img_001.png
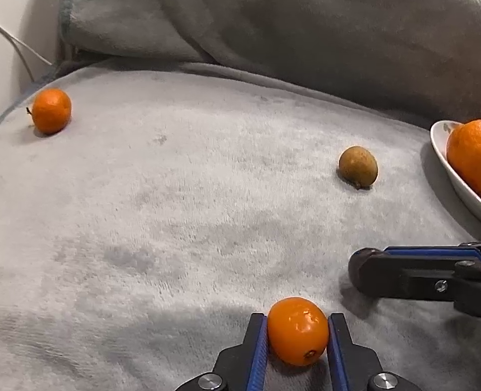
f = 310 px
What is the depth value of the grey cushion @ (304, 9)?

~25.6 centimeters.

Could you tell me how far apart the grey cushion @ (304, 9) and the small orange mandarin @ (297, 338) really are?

~28.1 centimeters.

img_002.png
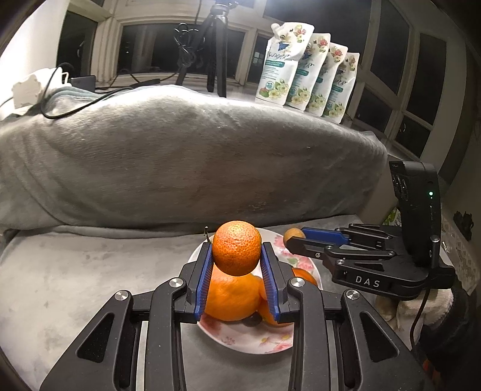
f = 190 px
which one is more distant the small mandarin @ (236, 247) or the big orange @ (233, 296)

The big orange.

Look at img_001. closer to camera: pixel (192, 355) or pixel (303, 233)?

Pixel (192, 355).

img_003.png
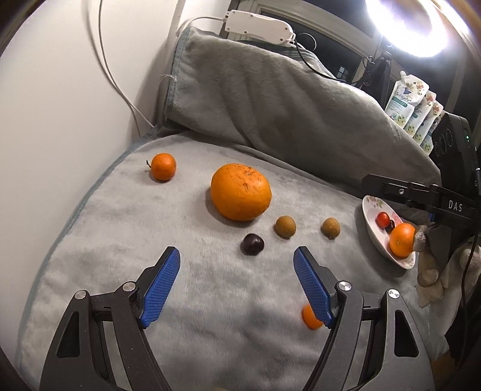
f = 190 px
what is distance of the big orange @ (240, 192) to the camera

~19.1 centimeters.

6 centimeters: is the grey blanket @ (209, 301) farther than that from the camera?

Yes.

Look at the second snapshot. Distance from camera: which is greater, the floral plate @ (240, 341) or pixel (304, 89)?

Pixel (304, 89).

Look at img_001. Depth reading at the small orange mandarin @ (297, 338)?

~9.8 centimeters.

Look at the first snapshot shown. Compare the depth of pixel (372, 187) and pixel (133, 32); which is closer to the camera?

Pixel (372, 187).

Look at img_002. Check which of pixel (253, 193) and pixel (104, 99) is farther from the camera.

Pixel (253, 193).

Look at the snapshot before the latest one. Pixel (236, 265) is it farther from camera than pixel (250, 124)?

No.

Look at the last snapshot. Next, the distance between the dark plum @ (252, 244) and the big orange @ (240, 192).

~5.6 centimeters.

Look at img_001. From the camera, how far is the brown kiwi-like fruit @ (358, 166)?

~20.1 centimeters.

